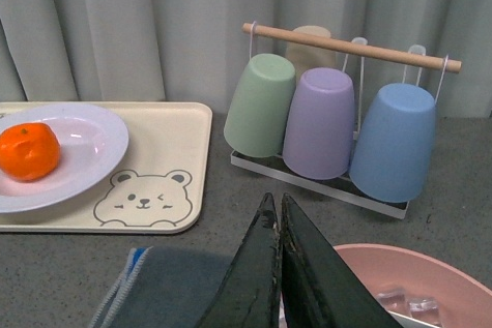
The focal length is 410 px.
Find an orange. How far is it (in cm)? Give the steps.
Location: (28, 151)
Endpoints: (18, 125), (36, 179)
Size in the image = √((36 − 18)² + (179 − 125)²) = 57 px
Actual size ≈ 7.2 cm
Depth = focal length × actual size ÷ size in the image = 410 × 7.2 ÷ 57 = 51.8 cm
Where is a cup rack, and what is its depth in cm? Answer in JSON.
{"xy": [365, 49], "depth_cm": 47.9}
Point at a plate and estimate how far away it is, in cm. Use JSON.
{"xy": [92, 143], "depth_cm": 59.1}
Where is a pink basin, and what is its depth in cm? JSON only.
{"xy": [439, 294], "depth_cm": 30.5}
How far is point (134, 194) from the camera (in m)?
0.510
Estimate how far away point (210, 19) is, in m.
0.598
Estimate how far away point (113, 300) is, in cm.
37.8
